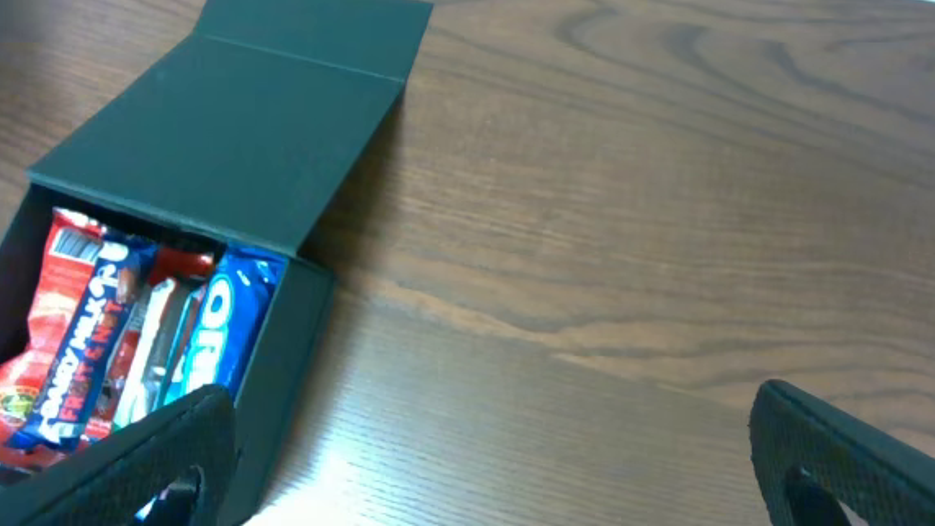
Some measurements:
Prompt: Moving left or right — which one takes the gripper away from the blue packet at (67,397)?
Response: right

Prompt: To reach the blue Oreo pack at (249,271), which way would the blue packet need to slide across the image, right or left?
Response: right

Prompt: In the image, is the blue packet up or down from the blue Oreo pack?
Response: down

